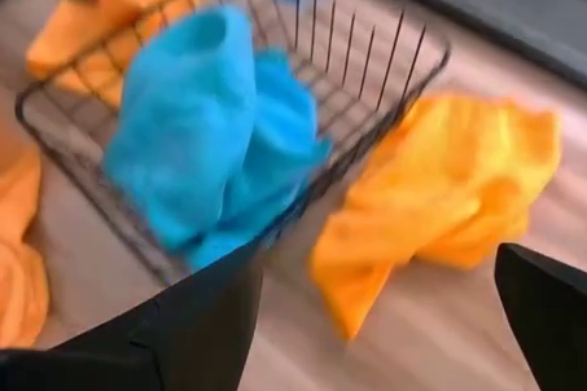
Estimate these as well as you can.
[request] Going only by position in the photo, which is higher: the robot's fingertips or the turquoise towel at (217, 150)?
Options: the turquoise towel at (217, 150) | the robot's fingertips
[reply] the turquoise towel at (217, 150)
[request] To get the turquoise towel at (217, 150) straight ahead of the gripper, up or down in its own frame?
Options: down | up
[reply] down
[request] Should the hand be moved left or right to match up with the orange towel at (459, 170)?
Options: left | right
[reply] right
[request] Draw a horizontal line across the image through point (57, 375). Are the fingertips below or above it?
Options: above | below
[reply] above
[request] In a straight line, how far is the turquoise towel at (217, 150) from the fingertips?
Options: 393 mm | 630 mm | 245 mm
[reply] 245 mm
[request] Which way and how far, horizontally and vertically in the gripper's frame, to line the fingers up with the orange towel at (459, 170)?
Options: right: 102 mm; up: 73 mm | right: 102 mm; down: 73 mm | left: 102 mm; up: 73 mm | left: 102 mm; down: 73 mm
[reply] right: 102 mm; down: 73 mm
